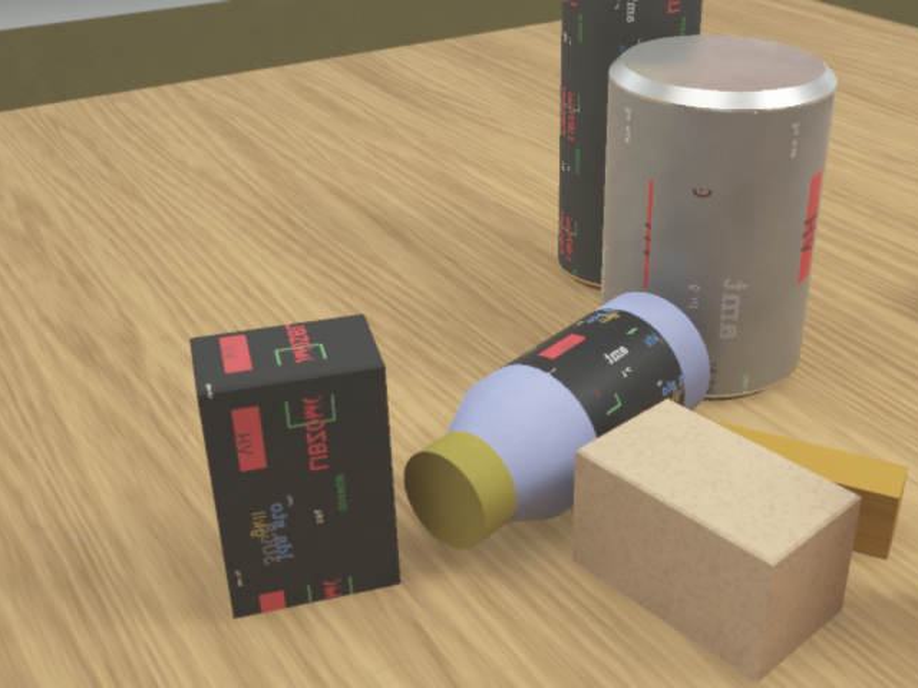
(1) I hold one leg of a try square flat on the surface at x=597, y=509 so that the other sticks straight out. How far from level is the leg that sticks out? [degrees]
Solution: 0
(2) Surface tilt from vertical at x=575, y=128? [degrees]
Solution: 0
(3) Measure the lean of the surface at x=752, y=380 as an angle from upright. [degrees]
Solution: 0
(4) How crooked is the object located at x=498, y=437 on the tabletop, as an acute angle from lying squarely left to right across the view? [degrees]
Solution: 48
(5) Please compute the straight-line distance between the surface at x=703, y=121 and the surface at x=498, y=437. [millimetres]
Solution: 116
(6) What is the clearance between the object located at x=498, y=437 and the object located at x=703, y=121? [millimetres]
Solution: 9
